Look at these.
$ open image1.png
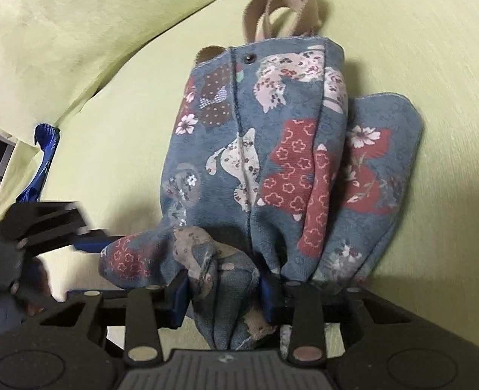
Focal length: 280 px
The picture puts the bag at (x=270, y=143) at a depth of fifteen centimetres.
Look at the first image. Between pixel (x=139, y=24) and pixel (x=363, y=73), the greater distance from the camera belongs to pixel (x=139, y=24).
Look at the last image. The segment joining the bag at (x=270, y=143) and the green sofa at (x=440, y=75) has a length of fifteen centimetres.
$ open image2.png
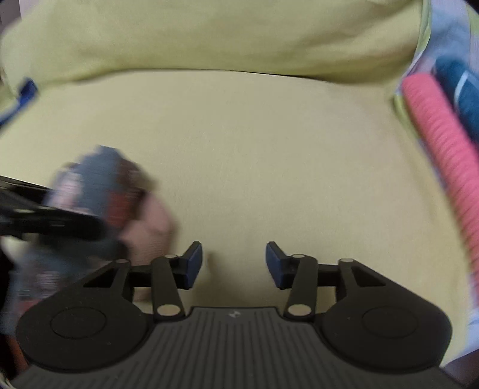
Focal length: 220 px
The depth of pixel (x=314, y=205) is twenty-two centimetres.
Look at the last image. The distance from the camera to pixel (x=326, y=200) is twenty-three centimetres.
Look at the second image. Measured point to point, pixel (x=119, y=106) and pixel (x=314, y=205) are forty-one centimetres apart.
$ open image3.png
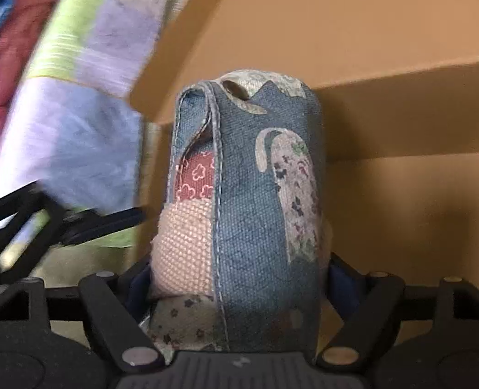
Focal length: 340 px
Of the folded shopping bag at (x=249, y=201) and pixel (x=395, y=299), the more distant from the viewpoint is the folded shopping bag at (x=249, y=201).
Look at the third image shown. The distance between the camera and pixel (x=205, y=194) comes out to eleven centimetres.
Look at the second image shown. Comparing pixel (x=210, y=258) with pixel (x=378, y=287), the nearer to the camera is pixel (x=378, y=287).
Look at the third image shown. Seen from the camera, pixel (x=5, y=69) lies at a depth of thirty-nine centimetres.
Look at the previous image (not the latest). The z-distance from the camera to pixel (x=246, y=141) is twenty-nine centimetres.
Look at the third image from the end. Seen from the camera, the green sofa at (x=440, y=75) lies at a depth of sixteen centimetres.
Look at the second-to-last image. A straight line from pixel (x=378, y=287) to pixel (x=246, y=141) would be twenty-five centimetres long.
